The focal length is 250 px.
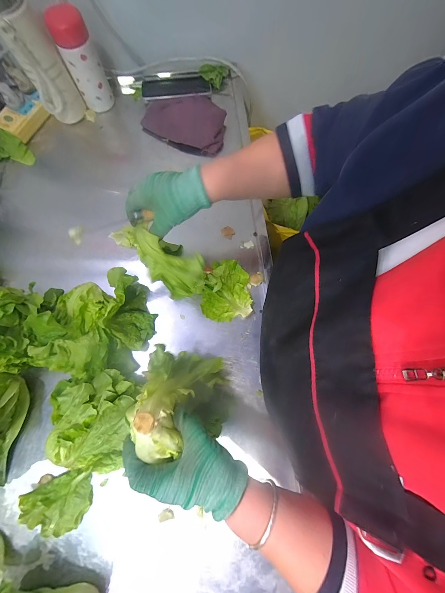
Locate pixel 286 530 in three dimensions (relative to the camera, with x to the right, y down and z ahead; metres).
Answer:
(0.064, 0.232, 0.250)

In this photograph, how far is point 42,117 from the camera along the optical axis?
0.53 metres

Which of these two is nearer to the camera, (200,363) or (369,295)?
(369,295)

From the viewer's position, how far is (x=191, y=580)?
14.56 inches

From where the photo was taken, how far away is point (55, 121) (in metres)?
0.58

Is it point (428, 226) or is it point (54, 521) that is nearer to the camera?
point (428, 226)

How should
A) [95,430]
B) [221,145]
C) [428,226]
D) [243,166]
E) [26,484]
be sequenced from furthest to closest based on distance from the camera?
[221,145] → [26,484] → [95,430] → [243,166] → [428,226]

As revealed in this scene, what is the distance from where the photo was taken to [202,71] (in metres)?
0.61

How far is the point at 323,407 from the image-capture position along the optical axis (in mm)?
207

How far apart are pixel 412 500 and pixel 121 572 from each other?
44.8cm

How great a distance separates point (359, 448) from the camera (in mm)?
191

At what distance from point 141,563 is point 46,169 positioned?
3.139ft

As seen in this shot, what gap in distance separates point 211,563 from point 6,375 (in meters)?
0.42

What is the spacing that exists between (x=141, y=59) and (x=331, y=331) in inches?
30.56

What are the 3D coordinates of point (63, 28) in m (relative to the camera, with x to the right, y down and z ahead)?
(-0.277, -0.467, 0.439)

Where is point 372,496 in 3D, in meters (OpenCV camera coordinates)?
(0.108, 0.144, 0.181)

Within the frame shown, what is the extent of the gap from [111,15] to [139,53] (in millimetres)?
91

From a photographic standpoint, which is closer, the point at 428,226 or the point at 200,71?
the point at 428,226

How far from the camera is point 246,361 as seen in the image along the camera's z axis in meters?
0.45

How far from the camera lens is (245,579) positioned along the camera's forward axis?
0.37 m

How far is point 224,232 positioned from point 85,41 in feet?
1.44

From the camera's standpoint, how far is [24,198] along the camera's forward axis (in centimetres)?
83.4

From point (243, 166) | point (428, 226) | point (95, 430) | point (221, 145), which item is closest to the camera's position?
point (428, 226)
